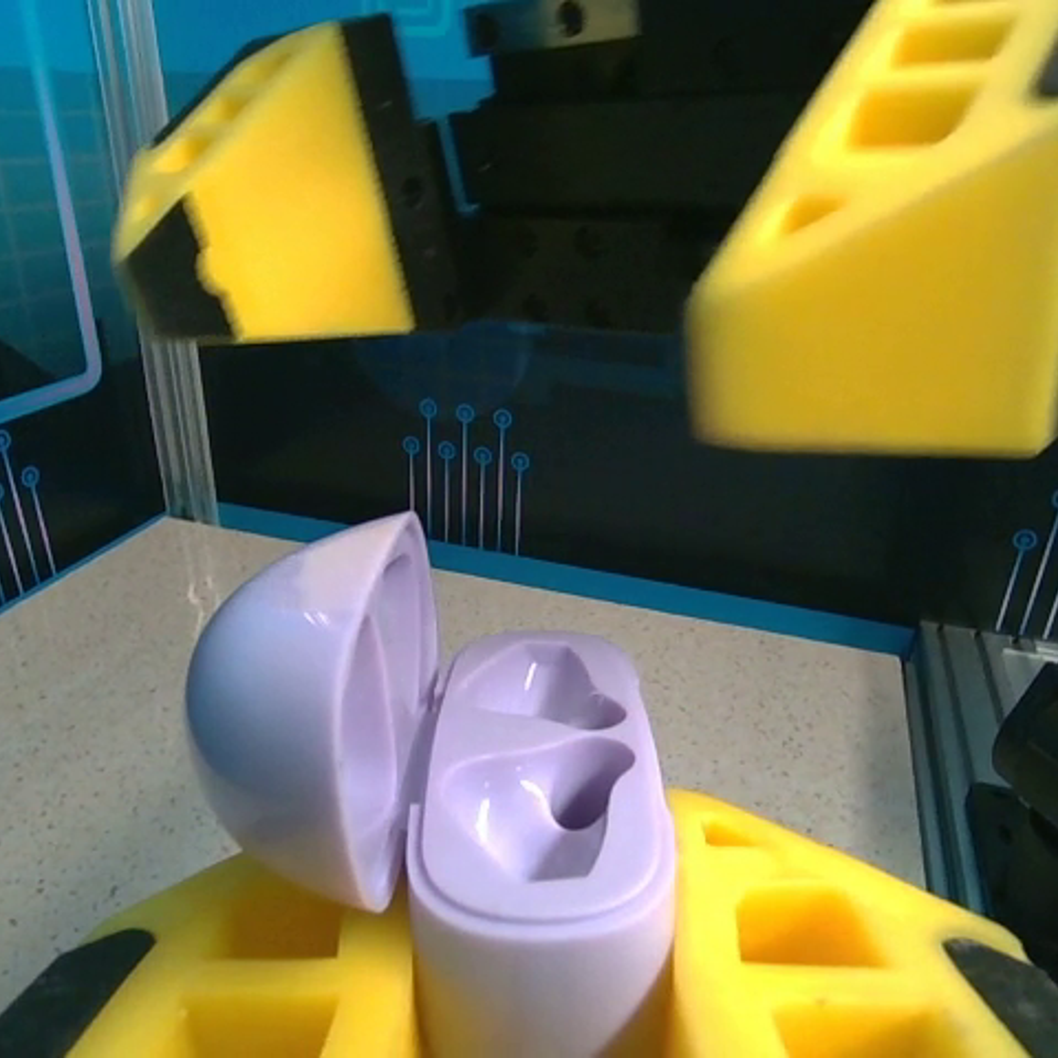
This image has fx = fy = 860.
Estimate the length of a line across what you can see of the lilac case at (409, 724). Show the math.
Real size ≈ 4.3 cm
Edges: (268, 568), (660, 1001)
Apparent size = √((660 - 268)² + (1001 - 568)²) = 584 px
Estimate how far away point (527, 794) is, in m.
0.071
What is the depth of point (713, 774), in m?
0.548
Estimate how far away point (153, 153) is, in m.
0.145
